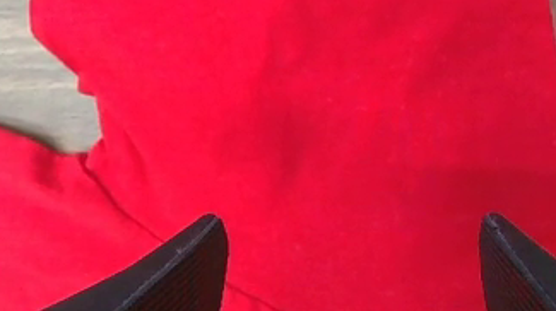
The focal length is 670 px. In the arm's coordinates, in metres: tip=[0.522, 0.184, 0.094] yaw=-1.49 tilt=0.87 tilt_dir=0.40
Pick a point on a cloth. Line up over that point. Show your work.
Cloth: at (346, 103)
Going straight down, the gripper lands at: (434, 187)
Gap right in the picture ≈ -0.029 m
Gap up in the picture ≈ 0.027 m
Picture right, in the arm's axes = (cos(yaw), sin(yaw)) = (cos(-1.49), sin(-1.49)) = (0.081, -0.997)
Picture up, in the arm's axes = (-sin(yaw), cos(yaw)) = (0.997, 0.081)
Move = gap right · picture right + gap up · picture up = -0.029 · (0.081, -0.997) + 0.027 · (0.997, 0.081) = (0.025, 0.031) m
New position = tip + move = (0.522, 0.184) + (0.025, 0.031) = (0.547, 0.215) m
Length of the move = √(0.025² + 0.031²) = 0.040 m
Already lined up (within 0.02 m)? 0.040 ≥ 0.02, so no
